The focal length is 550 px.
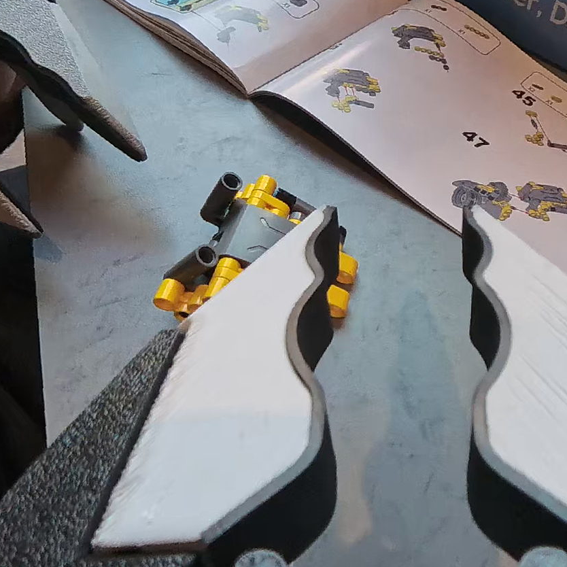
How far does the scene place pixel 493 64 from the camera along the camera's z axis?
0.882 ft

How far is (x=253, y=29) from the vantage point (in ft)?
0.936

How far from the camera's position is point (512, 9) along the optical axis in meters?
0.276

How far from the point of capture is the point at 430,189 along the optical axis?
0.756 feet

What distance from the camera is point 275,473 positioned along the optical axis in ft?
0.237

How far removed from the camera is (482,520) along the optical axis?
7.3 cm

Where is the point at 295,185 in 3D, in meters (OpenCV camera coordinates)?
(0.010, -0.043, 0.242)

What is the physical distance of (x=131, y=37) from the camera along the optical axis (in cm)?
30.9

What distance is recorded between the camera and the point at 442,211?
224mm

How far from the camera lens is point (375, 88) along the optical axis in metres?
0.254
